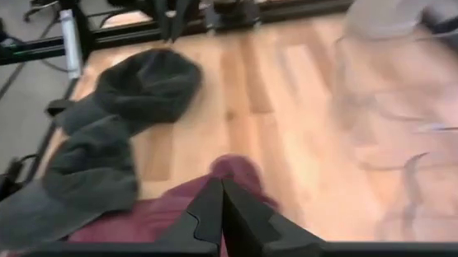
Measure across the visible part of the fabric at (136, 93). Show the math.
True size ~ 27.4 cm
Endpoints: (54, 118), (200, 74)
Apparent size = sqrt((200 - 54)**2 + (118 - 74)**2) = 152 px
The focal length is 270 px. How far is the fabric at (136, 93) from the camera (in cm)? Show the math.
Depth = focal length * true size / apparent size = 270 * 27.4 / 152 = 48.7 cm
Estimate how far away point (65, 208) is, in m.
0.304
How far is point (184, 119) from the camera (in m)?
0.470
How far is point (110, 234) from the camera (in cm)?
28.7
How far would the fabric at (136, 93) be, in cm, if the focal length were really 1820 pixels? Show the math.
Depth = focal length * true size / apparent size = 1820 * 27.4 / 152 = 328.1 cm
